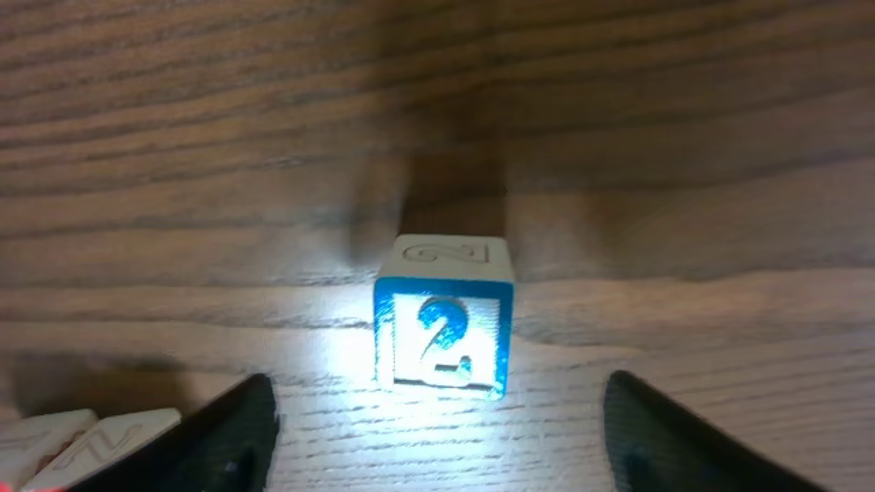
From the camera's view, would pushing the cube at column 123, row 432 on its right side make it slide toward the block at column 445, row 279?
No.
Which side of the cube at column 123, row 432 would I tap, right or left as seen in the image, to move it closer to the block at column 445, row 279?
Left.
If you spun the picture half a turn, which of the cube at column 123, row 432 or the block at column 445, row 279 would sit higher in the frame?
The cube.
